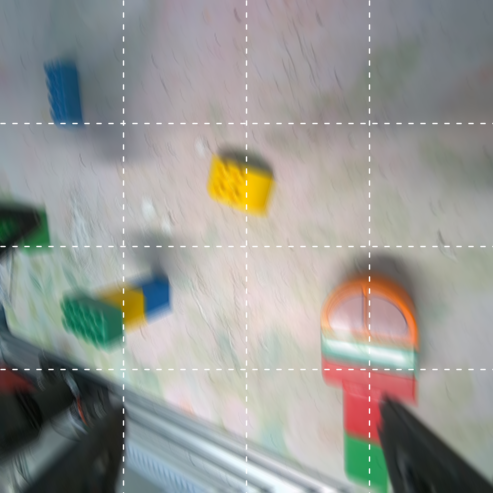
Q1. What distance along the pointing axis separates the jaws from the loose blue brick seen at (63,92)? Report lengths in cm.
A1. I'd say 32.7cm.

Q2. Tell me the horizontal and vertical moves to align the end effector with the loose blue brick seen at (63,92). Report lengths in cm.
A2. Slide 22.9cm left and 10.2cm up.

